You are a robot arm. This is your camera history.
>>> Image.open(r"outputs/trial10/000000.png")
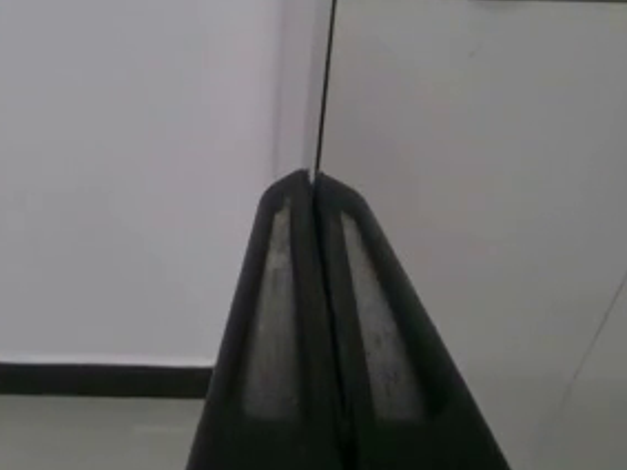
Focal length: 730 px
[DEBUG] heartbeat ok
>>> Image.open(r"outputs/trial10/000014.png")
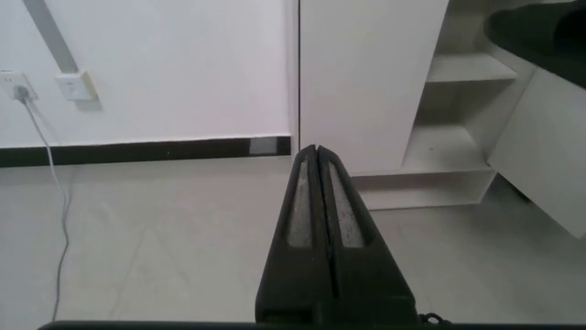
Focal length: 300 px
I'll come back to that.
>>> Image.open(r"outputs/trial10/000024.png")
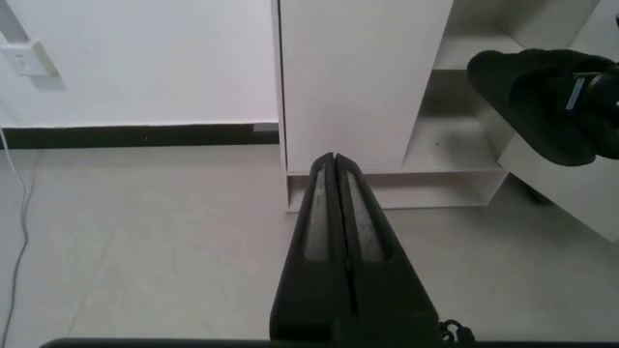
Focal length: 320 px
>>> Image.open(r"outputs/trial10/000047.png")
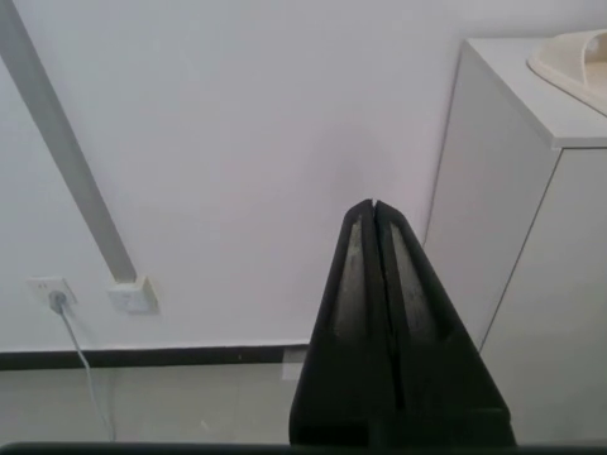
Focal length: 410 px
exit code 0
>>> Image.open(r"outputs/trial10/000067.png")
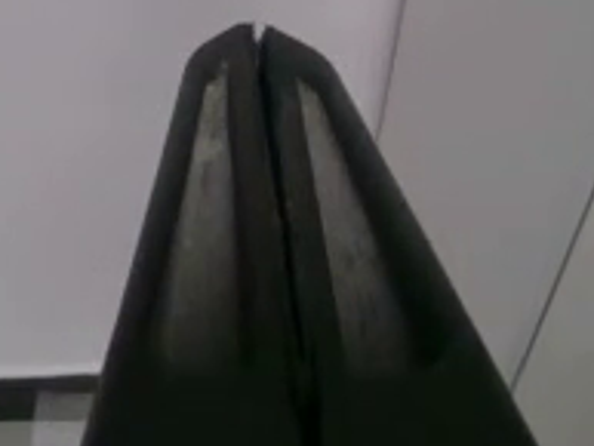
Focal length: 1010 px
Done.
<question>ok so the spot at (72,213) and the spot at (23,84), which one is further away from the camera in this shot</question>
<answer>The spot at (72,213).</answer>
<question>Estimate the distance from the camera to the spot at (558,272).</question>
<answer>41.8 cm.</answer>
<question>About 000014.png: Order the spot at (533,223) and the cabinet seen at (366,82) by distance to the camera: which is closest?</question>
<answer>The cabinet seen at (366,82).</answer>
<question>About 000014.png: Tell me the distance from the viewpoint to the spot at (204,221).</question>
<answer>67.9 cm.</answer>
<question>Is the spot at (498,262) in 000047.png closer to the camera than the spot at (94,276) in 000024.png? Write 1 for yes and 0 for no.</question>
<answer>1</answer>
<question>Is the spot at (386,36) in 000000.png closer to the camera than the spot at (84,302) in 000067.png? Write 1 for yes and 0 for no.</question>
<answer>1</answer>
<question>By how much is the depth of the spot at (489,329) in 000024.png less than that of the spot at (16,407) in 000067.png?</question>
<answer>31.3 cm.</answer>
